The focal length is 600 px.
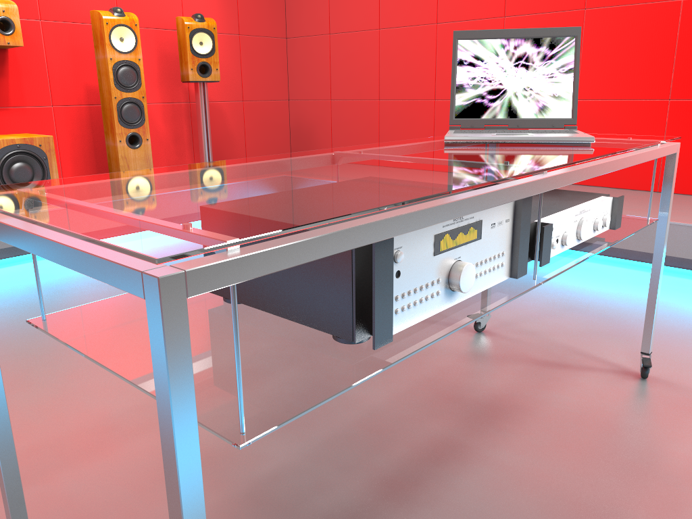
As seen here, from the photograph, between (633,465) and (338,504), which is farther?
(633,465)

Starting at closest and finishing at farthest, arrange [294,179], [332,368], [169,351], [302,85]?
[169,351], [332,368], [294,179], [302,85]

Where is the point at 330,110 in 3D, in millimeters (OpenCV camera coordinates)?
(-129, -1210, 4866)

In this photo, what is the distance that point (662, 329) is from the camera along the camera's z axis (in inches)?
82.6

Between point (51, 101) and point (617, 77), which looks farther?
point (51, 101)

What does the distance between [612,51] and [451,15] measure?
1099mm

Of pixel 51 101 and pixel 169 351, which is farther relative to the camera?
pixel 51 101

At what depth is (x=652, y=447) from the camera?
141cm

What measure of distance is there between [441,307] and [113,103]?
3154mm

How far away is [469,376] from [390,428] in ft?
1.24

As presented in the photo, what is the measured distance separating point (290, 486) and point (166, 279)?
0.93 metres

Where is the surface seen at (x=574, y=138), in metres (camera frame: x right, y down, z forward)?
(0.52, -0.28, 1.37)

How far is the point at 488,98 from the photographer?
5.42 ft

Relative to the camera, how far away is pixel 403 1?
4.19 meters

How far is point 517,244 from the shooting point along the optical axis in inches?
40.8

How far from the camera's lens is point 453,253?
0.90 m

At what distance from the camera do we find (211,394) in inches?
27.4

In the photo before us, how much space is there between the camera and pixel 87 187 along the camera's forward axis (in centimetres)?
85

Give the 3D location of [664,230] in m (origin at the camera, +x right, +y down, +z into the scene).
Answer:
(0.87, -0.08, 1.63)

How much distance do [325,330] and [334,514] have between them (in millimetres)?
560

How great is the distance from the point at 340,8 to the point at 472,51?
3.23m

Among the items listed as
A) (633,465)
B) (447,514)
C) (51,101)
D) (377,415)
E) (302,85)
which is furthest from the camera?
(302,85)

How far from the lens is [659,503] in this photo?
1.22 meters
